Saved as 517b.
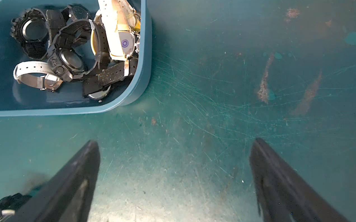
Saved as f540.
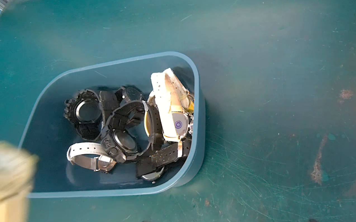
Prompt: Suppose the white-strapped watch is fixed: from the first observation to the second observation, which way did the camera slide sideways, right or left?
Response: left

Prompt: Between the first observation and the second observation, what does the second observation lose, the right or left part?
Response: right

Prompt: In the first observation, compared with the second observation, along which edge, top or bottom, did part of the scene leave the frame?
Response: top

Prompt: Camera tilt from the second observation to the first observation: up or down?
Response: down

